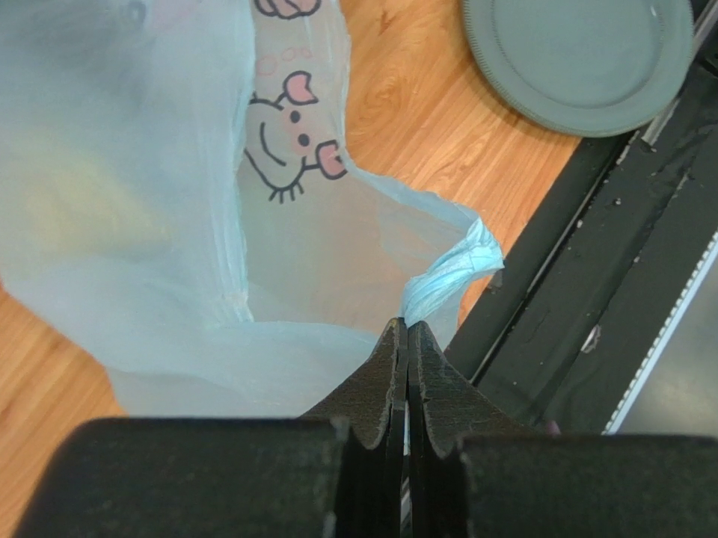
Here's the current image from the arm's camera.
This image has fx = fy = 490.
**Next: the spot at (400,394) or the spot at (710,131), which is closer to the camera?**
spot at (400,394)

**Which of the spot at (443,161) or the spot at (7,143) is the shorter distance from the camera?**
spot at (7,143)

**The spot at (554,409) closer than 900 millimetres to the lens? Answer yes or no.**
yes

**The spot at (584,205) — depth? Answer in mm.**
420

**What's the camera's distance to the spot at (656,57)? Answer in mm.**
421

